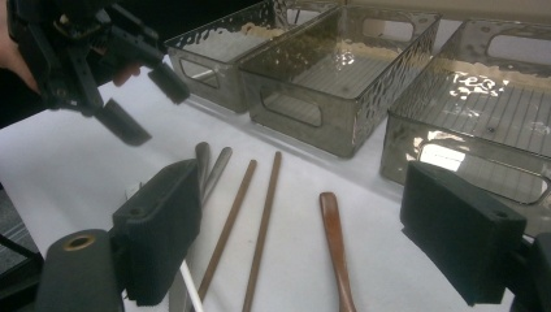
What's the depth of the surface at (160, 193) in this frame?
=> 7.4 cm.
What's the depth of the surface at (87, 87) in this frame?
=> 21.0 cm.
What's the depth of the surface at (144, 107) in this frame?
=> 44.1 cm.
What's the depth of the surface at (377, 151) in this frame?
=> 31.3 cm.
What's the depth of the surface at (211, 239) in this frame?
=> 25.5 cm.
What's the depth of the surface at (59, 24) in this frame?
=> 20.3 cm.
